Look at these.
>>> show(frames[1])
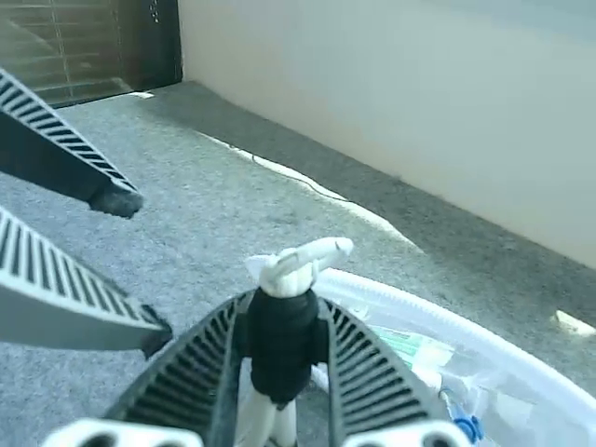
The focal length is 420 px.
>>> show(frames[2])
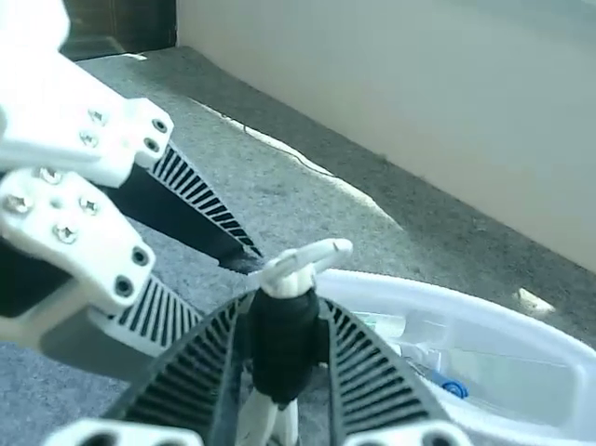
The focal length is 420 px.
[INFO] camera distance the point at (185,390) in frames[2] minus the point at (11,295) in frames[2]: -0.9 inches
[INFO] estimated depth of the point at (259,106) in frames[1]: 26.2 inches
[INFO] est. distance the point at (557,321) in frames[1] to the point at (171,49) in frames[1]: 28.7 inches
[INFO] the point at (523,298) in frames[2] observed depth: 15.9 inches
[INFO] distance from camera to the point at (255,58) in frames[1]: 24.6 inches
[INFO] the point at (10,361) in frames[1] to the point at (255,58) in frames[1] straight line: 19.5 inches
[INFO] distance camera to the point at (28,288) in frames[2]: 4.3 inches
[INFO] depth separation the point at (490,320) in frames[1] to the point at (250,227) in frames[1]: 2.8 inches
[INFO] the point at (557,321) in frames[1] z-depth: 14.1 inches
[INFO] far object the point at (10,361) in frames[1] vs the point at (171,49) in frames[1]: The point at (171,49) in frames[1]
